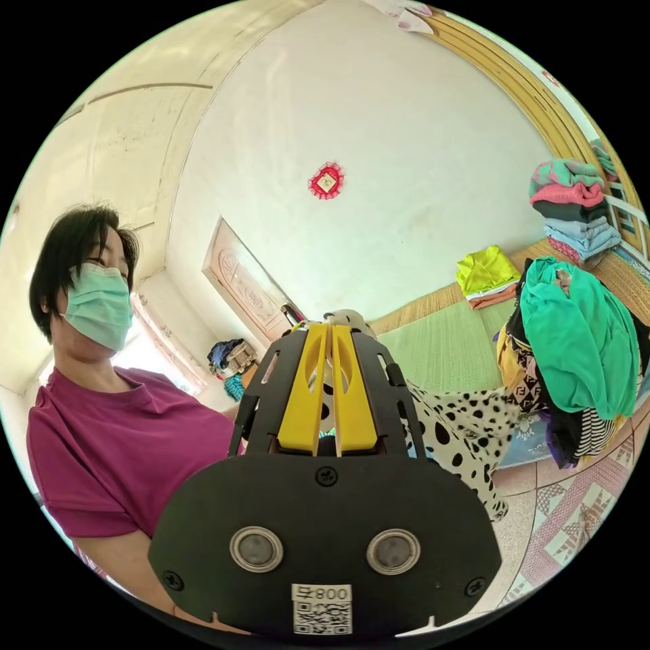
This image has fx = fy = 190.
How far away from the viewer does the spot at x=261, y=225 sit? Answer in m. -> 1.43 m
Checking: how far is the spot at x=449, y=200 from the spot at x=292, y=254? Answer in m. -> 1.19 m
If I'm looking through this camera, how far away is the spot at x=235, y=318? Answer in m. -> 2.42 m
depth check: the spot at x=176, y=334 beyond the spot at x=296, y=248? -> yes
Quick one: depth of the spot at x=449, y=200? Answer in m. -> 0.76 m
Which would the camera see as farther away: the spot at x=359, y=202 or the spot at x=292, y=254? -> the spot at x=292, y=254
